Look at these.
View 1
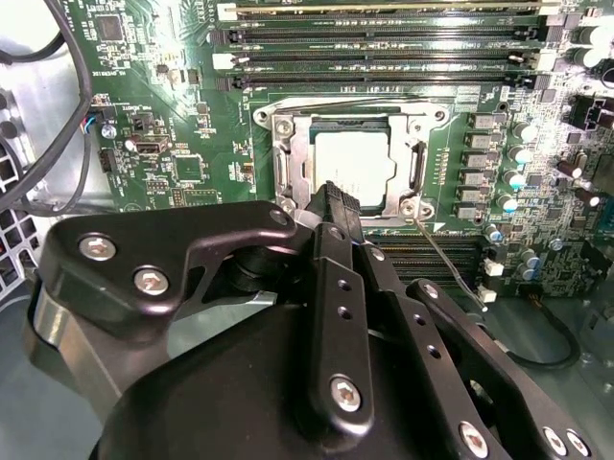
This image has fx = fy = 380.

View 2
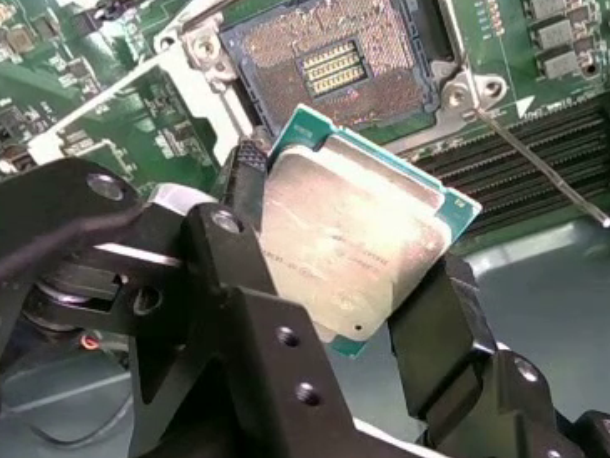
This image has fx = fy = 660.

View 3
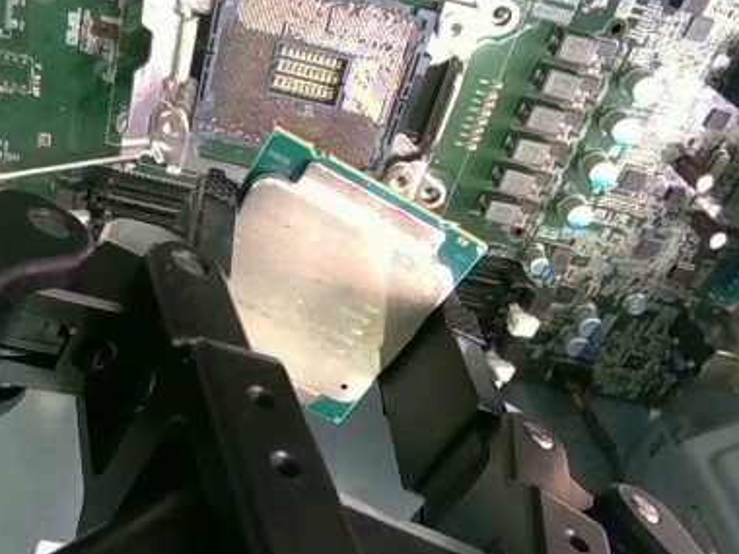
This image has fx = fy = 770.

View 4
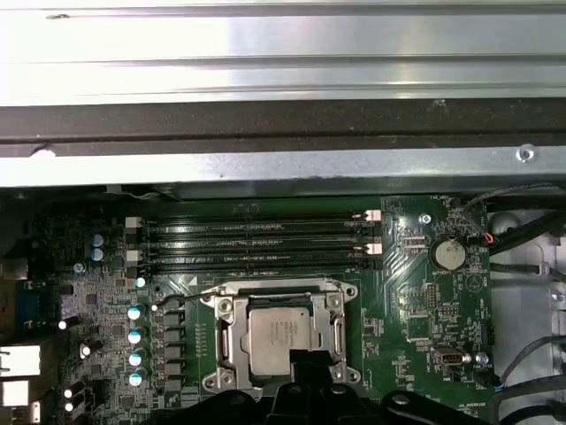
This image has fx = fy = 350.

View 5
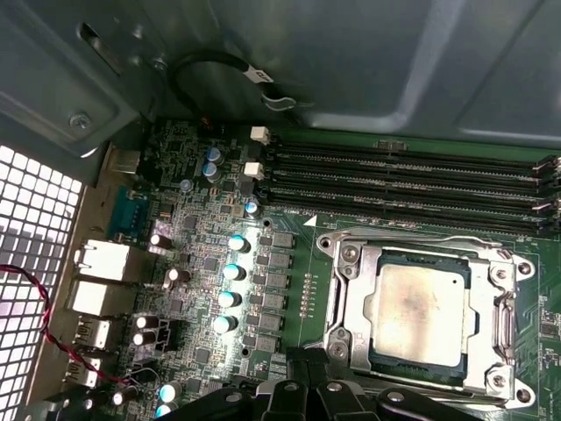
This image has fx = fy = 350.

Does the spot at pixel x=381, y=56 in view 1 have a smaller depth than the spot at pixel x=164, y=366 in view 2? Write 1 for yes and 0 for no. 0
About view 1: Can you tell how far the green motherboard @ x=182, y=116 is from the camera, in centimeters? 20.6cm
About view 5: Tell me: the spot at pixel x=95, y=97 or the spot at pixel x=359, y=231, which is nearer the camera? the spot at pixel x=95, y=97
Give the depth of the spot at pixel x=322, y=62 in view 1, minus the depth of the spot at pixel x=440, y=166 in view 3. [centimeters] -5.4cm
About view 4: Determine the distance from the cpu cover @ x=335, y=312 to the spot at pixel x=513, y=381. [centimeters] 14.3cm
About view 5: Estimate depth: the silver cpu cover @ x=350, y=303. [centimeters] 16.6cm
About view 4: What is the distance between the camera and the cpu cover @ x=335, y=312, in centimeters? 22.4cm
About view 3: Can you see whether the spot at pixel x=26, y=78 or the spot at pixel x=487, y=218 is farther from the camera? the spot at pixel x=487, y=218
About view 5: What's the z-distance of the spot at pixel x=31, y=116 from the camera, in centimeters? 12.5cm
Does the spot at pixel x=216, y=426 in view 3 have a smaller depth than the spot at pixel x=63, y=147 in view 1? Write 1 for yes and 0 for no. 1
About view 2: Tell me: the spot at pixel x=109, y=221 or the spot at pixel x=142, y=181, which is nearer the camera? the spot at pixel x=109, y=221
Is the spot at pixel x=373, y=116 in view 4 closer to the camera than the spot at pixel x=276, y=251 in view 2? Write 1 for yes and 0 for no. 1
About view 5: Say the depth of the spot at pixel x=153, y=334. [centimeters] 17.6cm
